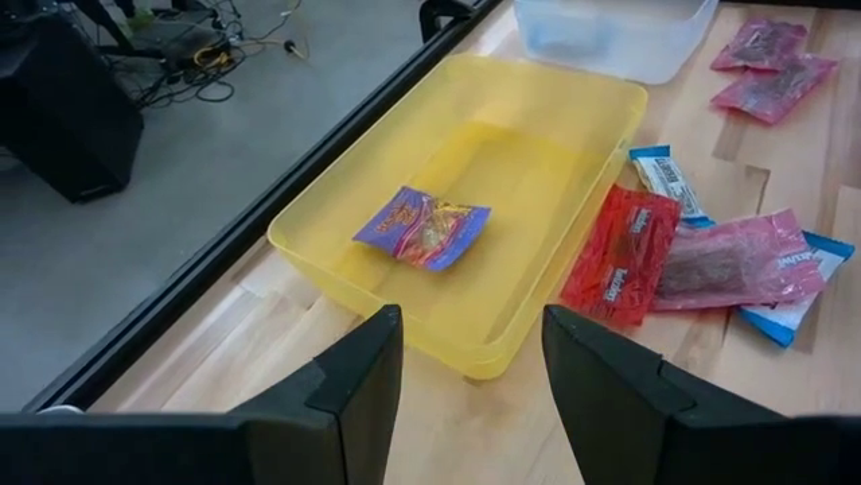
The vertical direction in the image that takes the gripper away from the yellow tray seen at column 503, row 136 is down.
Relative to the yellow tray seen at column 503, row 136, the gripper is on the left.
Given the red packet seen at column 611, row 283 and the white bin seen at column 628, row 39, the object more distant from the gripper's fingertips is the white bin.
